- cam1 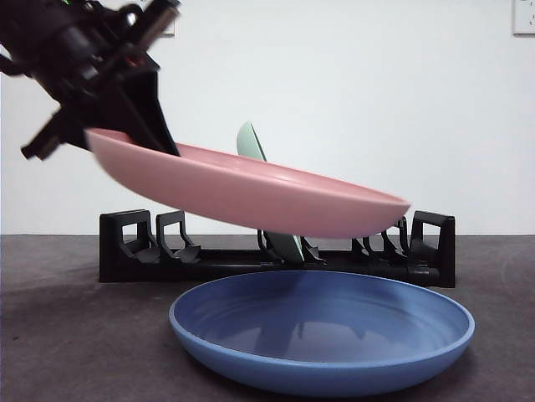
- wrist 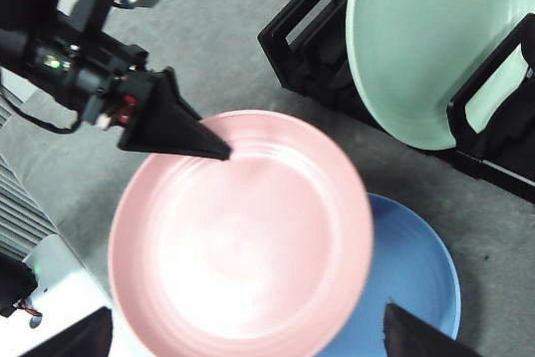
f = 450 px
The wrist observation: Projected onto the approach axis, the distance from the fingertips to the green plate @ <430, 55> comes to 12 in.
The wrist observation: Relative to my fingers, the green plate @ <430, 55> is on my right.
